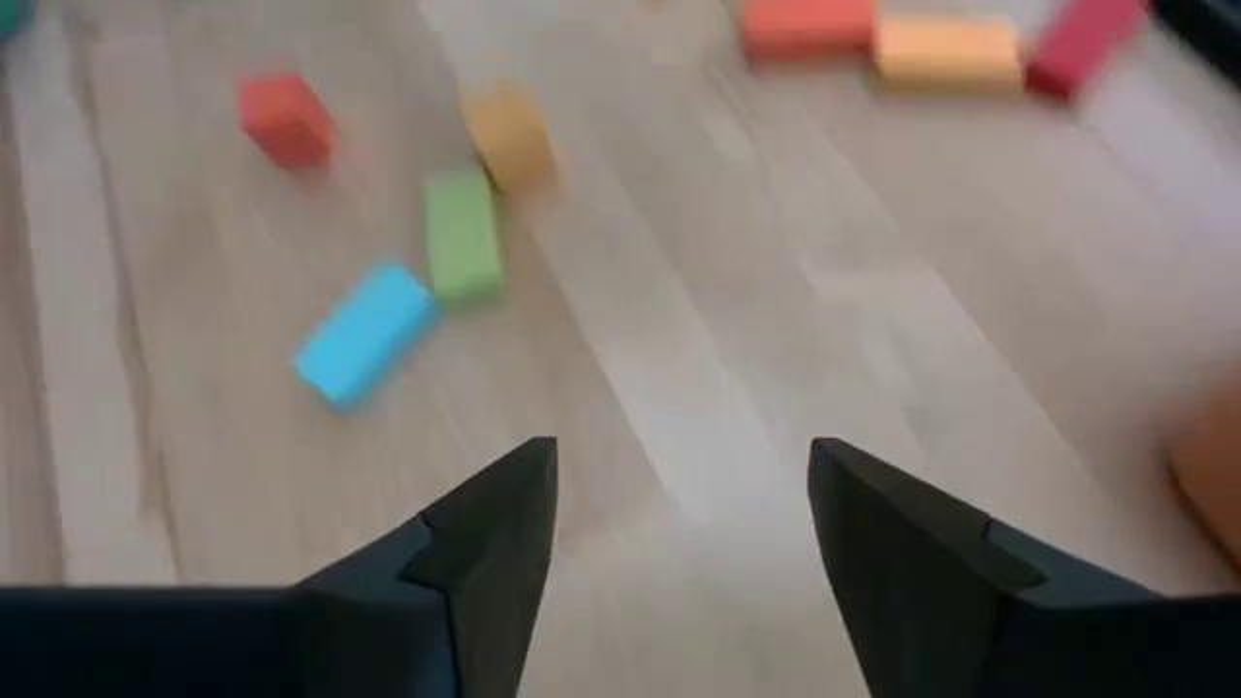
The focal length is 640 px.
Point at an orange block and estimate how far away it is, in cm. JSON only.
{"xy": [286, 123], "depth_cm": 29.5}
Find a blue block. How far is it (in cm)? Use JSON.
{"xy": [381, 318], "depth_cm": 26.5}
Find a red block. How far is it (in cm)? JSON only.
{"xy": [1079, 55], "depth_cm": 26.9}
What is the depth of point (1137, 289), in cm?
24.5
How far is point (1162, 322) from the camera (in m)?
0.239
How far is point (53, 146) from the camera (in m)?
0.347
